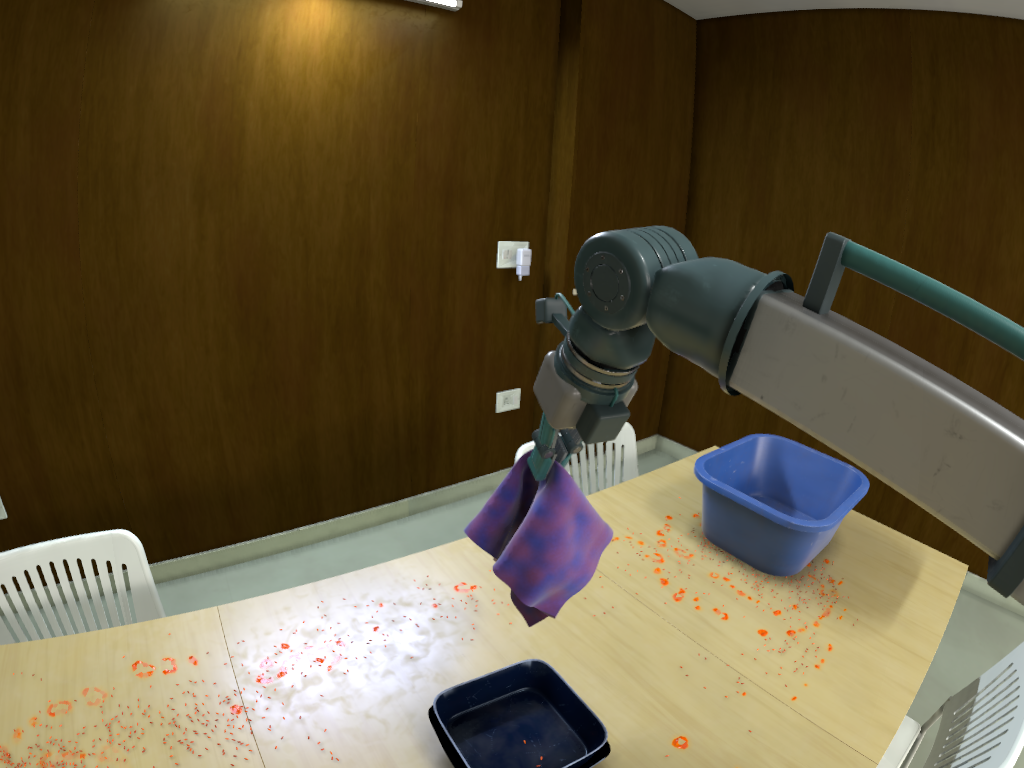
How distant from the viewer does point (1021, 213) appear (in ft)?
4.39

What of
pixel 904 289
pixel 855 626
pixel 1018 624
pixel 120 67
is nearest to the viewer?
pixel 904 289

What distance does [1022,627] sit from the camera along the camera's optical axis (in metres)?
1.37

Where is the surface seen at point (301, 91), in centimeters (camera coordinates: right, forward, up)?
(-71.9, 149.4, 99.9)

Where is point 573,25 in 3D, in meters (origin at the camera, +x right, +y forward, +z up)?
(0.275, 1.950, 1.603)

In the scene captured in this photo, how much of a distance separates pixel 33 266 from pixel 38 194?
0.23m

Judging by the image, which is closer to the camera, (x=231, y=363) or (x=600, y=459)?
(x=600, y=459)

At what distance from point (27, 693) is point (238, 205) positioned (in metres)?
1.51

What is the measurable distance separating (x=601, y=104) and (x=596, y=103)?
33 millimetres

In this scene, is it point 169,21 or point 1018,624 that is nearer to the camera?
point 169,21

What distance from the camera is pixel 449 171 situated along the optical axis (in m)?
1.95

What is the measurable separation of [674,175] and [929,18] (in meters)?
1.62

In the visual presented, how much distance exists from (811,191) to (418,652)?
2.51 meters

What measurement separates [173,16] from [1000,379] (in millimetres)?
3392

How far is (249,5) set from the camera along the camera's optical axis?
4.149 feet

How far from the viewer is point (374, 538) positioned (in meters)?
2.13

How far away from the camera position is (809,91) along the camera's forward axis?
1982mm

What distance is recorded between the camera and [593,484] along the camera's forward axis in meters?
1.42

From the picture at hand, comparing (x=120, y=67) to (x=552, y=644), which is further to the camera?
(x=120, y=67)

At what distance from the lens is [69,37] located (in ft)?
3.07

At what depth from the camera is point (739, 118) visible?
2.32m

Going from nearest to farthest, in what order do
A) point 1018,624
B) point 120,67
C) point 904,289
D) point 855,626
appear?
point 904,289 → point 855,626 → point 120,67 → point 1018,624

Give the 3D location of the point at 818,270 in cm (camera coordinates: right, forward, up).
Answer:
(17.0, 25.2, 6.3)
